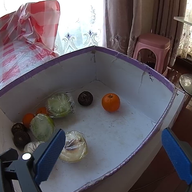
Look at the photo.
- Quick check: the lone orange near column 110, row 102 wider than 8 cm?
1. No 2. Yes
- 1.
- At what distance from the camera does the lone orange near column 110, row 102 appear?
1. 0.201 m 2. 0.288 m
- 2.
